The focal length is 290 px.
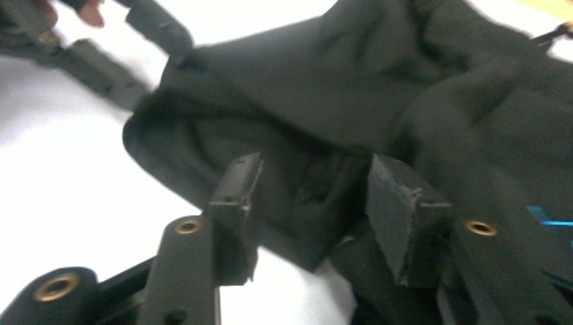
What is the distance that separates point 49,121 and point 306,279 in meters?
0.226

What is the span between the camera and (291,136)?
0.200 m

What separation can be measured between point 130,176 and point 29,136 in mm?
96

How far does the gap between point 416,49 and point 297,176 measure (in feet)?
0.482

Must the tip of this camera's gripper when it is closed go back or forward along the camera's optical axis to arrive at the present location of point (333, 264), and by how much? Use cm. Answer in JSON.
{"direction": "forward", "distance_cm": 4.0}

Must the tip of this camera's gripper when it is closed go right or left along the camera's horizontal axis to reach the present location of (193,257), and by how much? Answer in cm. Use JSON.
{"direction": "left", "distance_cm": 2.7}

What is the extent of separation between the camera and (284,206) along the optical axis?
17.4 centimetres

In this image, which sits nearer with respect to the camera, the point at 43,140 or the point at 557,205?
the point at 557,205

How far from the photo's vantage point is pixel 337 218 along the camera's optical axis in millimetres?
163

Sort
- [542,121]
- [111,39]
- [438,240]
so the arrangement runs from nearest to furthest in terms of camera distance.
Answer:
1. [438,240]
2. [542,121]
3. [111,39]

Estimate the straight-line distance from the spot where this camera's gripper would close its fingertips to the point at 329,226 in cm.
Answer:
5.9

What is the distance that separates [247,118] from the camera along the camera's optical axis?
210 millimetres

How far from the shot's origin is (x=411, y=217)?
0.072 metres

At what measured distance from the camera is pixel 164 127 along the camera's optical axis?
8.26 inches

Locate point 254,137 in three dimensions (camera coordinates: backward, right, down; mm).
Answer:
(-203, -21, -17)

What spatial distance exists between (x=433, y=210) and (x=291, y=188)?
11.5 cm

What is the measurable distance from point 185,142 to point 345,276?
0.438ft

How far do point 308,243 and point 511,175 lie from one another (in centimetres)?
12.8

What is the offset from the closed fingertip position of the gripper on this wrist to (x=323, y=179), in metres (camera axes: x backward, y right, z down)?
(-0.069, 0.014, 0.004)

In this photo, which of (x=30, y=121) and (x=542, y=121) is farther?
(x=30, y=121)

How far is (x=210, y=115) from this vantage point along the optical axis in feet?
0.698

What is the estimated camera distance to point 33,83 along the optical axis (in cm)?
25.1

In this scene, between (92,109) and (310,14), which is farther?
(310,14)

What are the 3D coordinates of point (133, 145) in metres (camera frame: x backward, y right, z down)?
(-0.204, -0.106, -0.011)

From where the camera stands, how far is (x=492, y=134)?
189 mm

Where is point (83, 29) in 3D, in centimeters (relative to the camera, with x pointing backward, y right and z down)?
(-29.4, -20.4, -13.4)

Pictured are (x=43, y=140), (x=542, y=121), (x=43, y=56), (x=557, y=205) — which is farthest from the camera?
(x=43, y=140)
